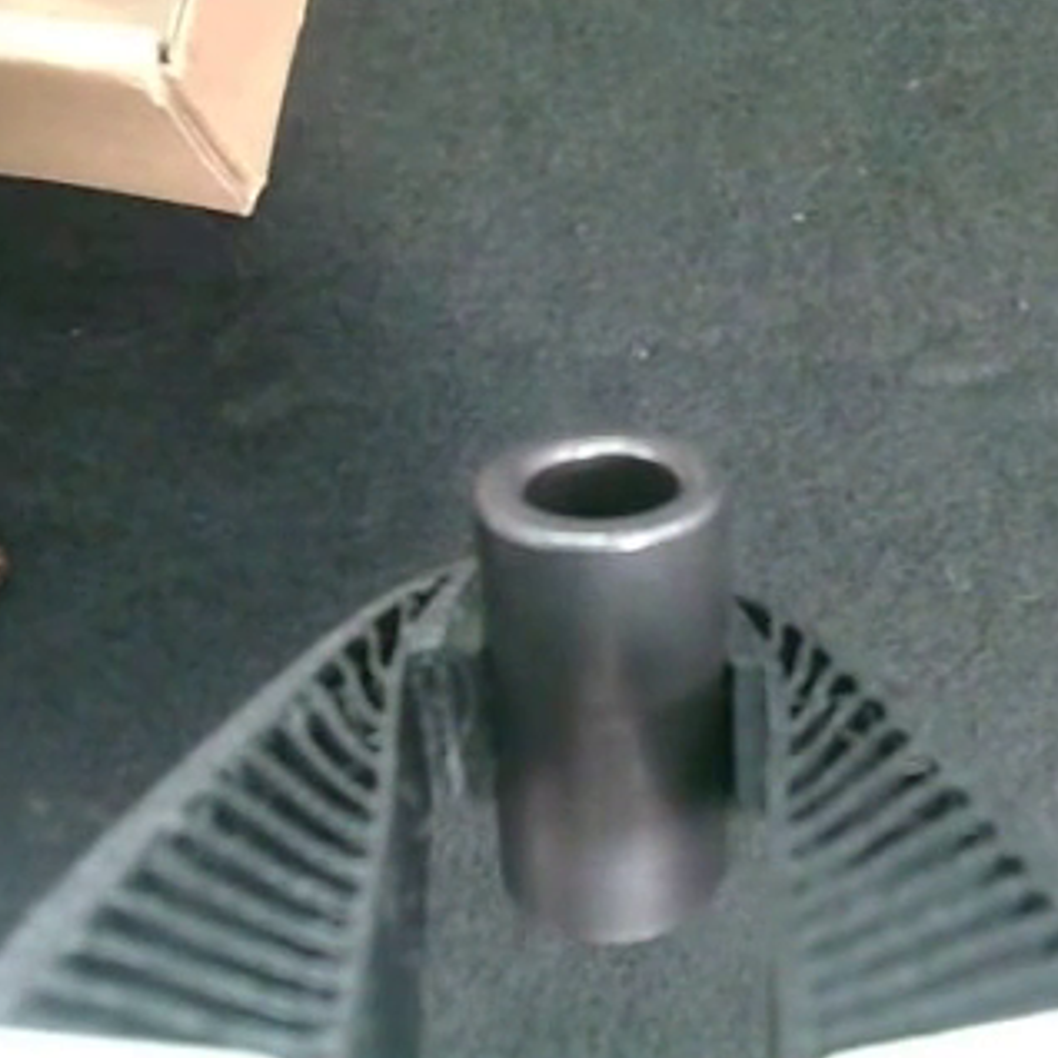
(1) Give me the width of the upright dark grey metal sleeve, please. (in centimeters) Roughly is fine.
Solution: 2cm
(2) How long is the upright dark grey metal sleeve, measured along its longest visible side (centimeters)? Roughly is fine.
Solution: 4cm
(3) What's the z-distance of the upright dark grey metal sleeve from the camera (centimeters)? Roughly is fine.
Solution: 11cm
